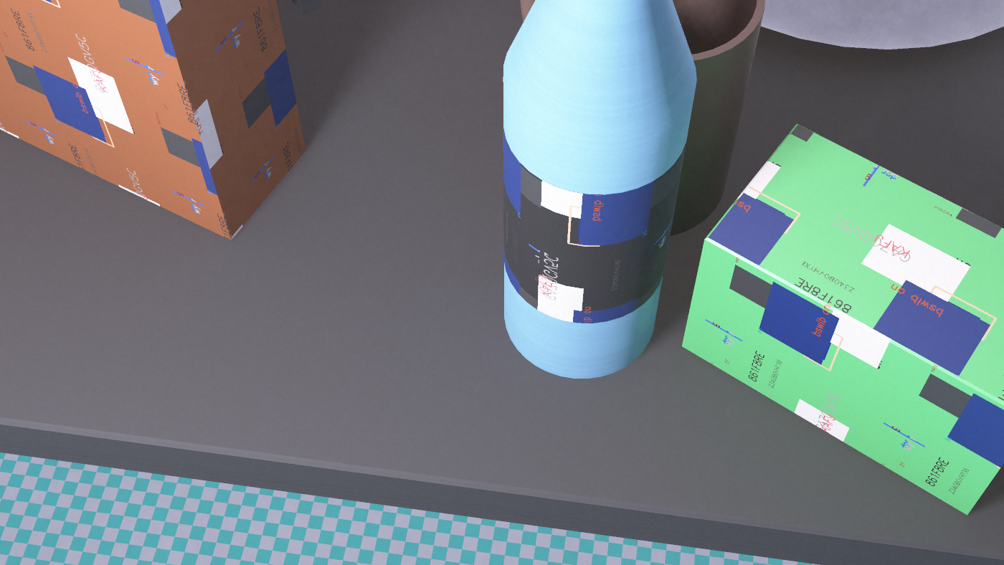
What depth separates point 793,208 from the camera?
45.7 centimetres

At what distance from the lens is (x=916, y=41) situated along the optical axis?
58.1 cm

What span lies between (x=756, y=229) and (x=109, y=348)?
0.829ft

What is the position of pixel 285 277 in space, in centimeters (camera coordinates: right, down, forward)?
(-8.8, -0.2, 52.9)

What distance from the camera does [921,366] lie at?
42.5 cm

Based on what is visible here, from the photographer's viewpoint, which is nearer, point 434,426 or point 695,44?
point 434,426

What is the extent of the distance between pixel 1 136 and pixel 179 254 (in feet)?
0.353

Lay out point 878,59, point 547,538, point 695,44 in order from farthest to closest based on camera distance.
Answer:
point 547,538, point 878,59, point 695,44

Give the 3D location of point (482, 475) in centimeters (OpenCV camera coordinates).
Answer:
(-0.7, 7.1, 47.9)

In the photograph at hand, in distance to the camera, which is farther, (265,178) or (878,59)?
(878,59)

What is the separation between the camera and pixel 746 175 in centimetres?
55.8

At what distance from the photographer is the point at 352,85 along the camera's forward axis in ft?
1.928

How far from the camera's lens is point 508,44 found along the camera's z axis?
0.602m

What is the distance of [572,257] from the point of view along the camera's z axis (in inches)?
17.18

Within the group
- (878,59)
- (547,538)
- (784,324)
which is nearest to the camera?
(784,324)

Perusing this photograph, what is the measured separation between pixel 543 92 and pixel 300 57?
0.242 meters

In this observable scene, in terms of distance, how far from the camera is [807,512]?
470 millimetres

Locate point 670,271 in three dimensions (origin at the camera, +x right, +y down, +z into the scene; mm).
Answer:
(69, -5, 530)

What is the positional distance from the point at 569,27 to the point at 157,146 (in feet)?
0.682

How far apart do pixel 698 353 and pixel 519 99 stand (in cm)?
15.6

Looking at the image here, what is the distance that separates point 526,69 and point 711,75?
10.1 cm

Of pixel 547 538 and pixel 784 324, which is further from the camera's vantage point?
pixel 547 538

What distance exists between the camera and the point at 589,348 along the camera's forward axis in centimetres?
48.3
